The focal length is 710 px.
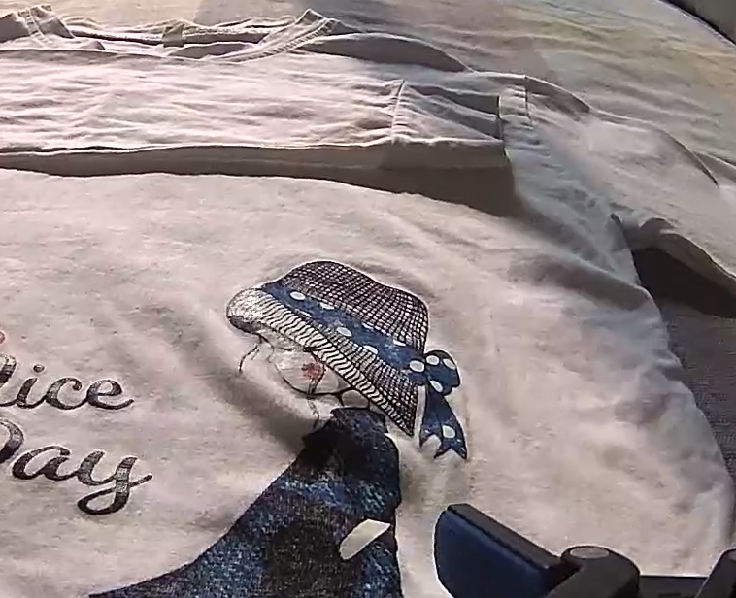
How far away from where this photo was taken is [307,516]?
0.164m

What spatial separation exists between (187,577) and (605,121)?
358 millimetres

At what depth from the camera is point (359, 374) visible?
7.96 inches

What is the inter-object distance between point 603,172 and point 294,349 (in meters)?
0.206

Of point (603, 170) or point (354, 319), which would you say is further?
point (603, 170)

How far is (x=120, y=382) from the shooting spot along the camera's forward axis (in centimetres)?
18.8

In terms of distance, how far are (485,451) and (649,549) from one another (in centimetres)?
5.3

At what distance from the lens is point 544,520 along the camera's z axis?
17.6 cm

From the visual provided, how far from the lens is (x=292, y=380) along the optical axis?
7.69 inches

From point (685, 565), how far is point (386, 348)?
10.7cm

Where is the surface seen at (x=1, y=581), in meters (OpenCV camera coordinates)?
(-0.077, 0.062, 0.134)

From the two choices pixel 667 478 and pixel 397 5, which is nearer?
pixel 667 478

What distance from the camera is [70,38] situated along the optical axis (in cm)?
40.6

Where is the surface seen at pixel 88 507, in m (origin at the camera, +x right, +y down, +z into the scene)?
(-0.064, 0.049, 0.155)

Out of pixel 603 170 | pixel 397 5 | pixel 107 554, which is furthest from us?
pixel 397 5

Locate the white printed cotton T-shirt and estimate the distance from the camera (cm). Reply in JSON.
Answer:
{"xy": [134, 275], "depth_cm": 22.0}

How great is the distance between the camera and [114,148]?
282 millimetres

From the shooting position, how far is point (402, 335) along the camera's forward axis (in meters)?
0.223
